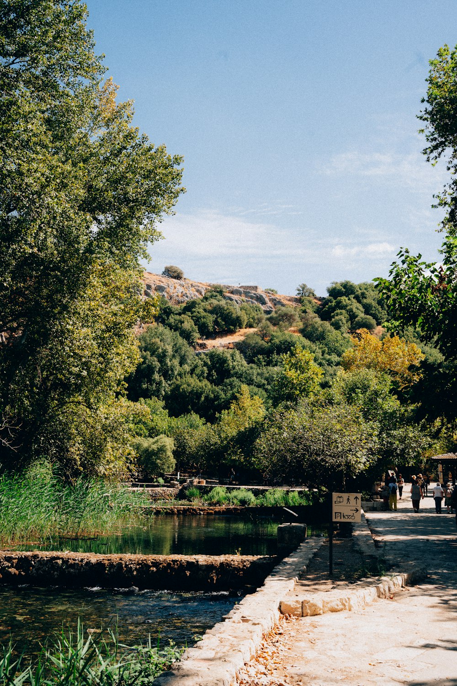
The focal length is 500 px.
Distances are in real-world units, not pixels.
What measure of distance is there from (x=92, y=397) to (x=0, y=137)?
811 centimetres

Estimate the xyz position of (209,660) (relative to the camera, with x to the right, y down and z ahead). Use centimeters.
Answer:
(-16, 266, 420)

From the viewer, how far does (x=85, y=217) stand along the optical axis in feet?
43.7

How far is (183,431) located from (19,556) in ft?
101

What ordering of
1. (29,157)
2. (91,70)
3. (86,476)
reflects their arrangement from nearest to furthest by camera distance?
(29,157), (91,70), (86,476)

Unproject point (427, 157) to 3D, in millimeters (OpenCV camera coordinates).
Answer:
(6759, -6279, 16969)

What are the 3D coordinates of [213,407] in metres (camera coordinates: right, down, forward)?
(-1.80, 7.78, 60.69)

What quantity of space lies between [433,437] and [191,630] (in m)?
20.0

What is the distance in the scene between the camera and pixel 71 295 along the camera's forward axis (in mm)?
13797

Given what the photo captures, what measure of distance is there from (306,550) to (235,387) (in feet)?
173

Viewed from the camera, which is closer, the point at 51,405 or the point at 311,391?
the point at 51,405

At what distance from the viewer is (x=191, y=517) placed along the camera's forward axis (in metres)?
24.7

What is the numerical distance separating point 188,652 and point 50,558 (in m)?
7.91

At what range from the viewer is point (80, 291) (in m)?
14.1

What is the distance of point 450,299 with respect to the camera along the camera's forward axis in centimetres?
1233

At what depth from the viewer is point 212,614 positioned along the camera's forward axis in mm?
9109

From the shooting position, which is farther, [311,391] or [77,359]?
[311,391]

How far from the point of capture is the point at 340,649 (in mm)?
4961

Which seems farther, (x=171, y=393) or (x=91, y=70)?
(x=171, y=393)

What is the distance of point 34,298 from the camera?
13.9 meters

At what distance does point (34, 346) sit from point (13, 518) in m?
4.86

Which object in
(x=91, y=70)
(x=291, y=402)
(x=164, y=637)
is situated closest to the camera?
(x=164, y=637)

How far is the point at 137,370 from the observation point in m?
66.4
